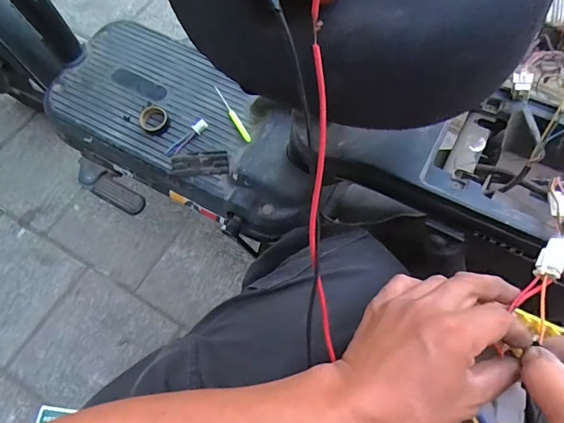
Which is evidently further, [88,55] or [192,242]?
[192,242]

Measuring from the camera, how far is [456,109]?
0.936 feet

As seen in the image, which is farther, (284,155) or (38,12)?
(38,12)

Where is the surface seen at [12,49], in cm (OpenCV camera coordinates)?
(-49.6, -29.8, 78.4)

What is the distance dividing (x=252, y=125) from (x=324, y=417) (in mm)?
475

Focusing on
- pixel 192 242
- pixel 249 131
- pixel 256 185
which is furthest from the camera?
pixel 192 242

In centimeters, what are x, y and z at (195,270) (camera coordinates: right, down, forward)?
(-17.6, 12.0, 86.4)

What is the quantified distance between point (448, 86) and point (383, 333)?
169mm

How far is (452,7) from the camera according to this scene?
0.801ft

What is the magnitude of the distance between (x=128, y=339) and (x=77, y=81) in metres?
0.47

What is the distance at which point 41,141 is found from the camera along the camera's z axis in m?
0.97

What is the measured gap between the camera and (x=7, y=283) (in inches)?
32.09

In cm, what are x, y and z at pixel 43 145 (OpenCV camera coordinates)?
(-53.6, -14.8, 95.4)

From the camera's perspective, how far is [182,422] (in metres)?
0.27

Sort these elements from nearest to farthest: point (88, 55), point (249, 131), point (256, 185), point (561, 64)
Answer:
point (561, 64) → point (256, 185) → point (249, 131) → point (88, 55)

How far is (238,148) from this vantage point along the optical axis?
64.0cm

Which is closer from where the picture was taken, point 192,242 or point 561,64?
point 561,64

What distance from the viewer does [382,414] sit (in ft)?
0.86

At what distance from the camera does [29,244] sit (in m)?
0.86

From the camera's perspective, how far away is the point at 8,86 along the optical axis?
0.90 metres

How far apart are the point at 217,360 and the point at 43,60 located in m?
0.75

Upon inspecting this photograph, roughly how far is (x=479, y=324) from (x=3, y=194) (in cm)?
92.8

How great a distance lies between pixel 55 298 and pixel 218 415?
26.37 inches
